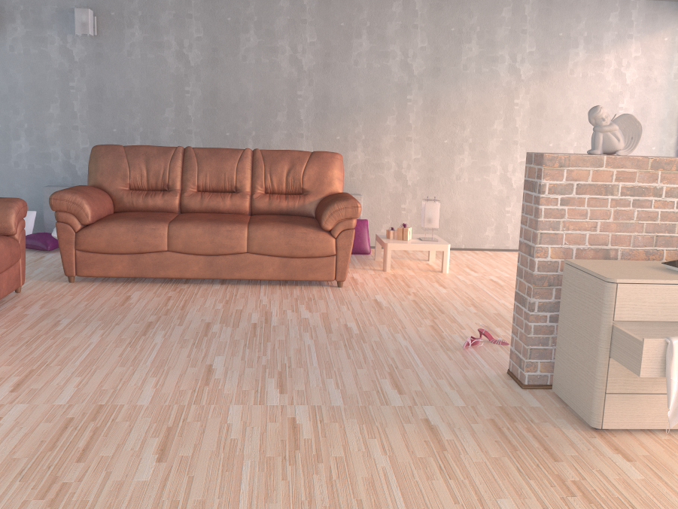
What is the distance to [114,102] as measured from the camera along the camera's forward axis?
6.14 meters

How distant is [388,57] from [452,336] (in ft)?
11.2

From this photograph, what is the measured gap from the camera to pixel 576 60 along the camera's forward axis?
647 cm

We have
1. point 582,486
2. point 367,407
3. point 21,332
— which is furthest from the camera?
point 21,332

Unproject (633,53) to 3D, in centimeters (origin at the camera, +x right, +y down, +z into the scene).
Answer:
(286, -195, 651)

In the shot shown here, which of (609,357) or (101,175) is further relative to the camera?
(101,175)

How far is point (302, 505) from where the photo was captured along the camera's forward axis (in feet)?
6.66

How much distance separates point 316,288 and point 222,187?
1.22m

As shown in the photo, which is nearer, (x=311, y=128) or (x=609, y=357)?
(x=609, y=357)

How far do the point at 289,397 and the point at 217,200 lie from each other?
2.73m

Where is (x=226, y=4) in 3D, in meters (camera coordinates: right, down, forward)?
(-1.03, -2.30, 6.07)

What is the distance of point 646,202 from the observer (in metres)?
2.95

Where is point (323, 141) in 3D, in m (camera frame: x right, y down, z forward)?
(-0.15, -1.09, 6.38)

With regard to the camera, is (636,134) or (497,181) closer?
(636,134)

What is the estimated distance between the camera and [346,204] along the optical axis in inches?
187

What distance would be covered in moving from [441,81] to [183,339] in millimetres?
3966

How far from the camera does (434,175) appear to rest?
21.5ft

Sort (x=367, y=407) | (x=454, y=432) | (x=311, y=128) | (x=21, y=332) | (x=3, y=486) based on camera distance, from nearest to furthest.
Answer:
(x=3, y=486) < (x=454, y=432) < (x=367, y=407) < (x=21, y=332) < (x=311, y=128)

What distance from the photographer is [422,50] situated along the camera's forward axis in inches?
249

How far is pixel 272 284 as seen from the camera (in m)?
4.90

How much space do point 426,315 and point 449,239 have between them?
2.56 meters

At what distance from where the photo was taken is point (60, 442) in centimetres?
235

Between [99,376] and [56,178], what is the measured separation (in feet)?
12.5
